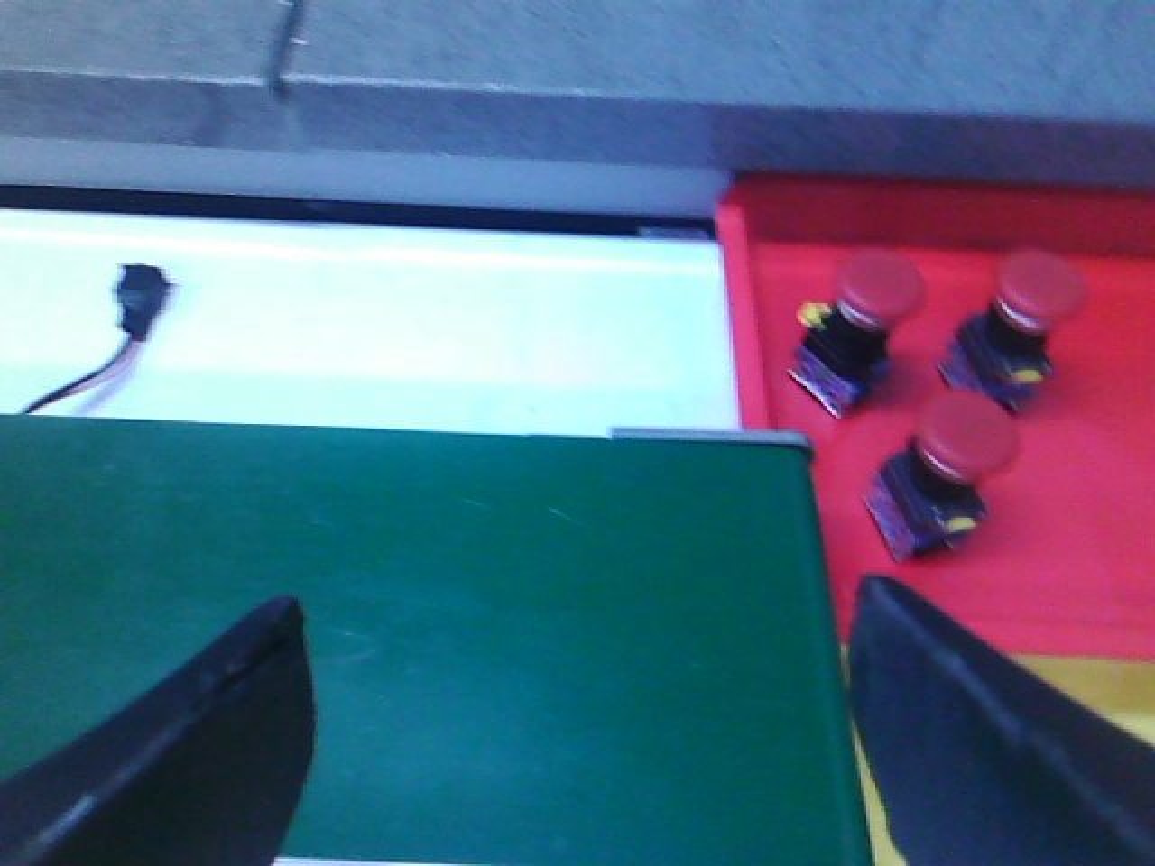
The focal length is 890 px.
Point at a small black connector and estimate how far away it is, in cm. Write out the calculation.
Location: (141, 289)
Edges: (131, 335), (149, 265)
Apparent size = sqrt((149 - 131)**2 + (335 - 265)**2) = 72 px
Physical size ~ 3.8 cm
Depth = focal length * physical size / apparent size = 890 * 3.8 / 72 = 47.0 cm
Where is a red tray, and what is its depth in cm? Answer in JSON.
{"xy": [1053, 578], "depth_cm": 38.6}
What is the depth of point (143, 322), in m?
0.445
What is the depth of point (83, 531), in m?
0.309
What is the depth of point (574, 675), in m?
0.290
